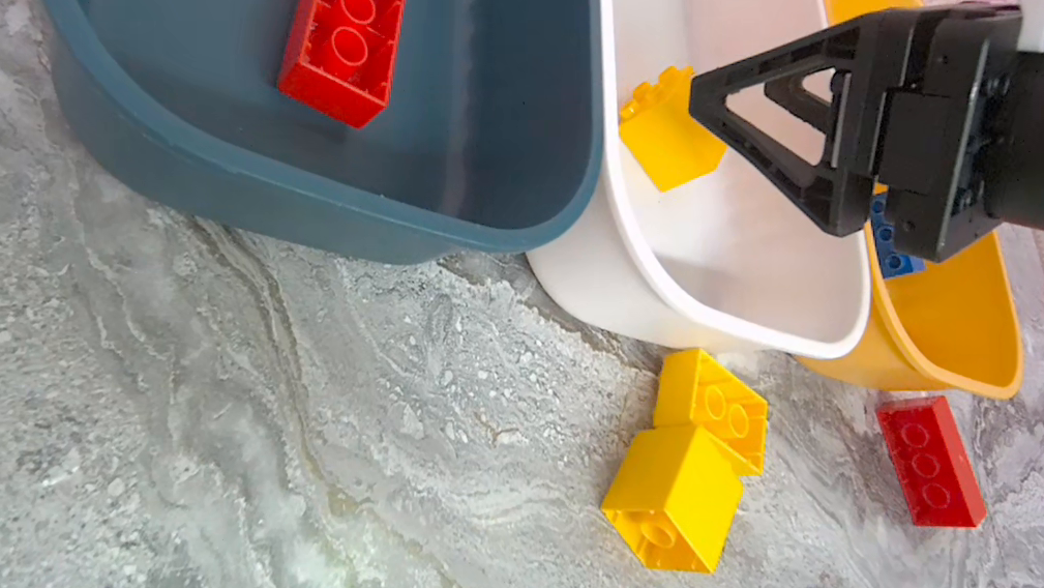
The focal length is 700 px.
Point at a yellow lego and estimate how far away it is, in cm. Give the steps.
Position in the image: (679, 151)
Edge pixels: (647, 83), (690, 180)
Apparent span = √((690 - 647)² + (180 - 83)²) = 106 px
Physical span ≈ 4.8 cm
Depth = focal length × physical span / apparent span = 700 × 4.8 / 106 = 31.7 cm
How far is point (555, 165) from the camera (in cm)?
23.0
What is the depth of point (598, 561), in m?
0.26
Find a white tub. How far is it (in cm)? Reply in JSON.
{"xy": [720, 276], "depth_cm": 34.9}
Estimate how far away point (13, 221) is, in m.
0.18
